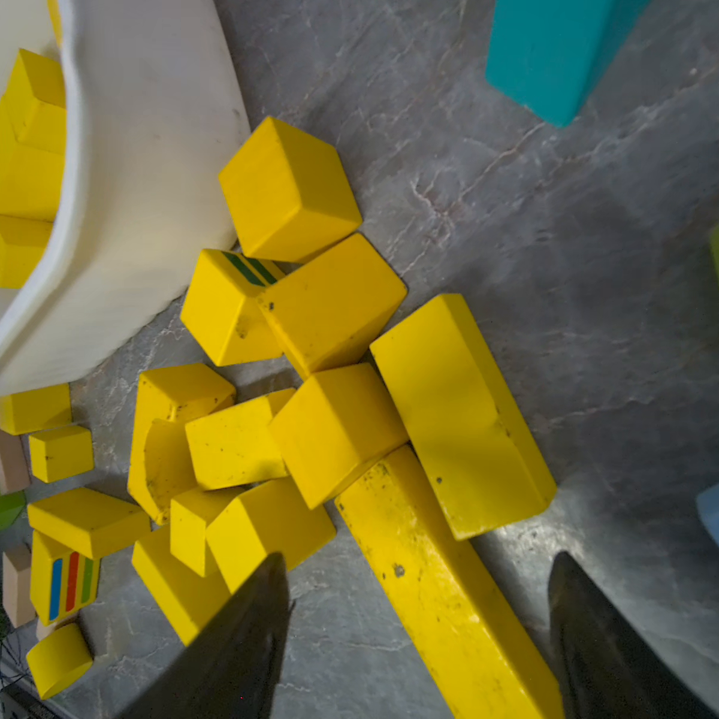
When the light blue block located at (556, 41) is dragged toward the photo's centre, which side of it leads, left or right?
Left.
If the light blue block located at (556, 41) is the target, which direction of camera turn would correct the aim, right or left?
Right.
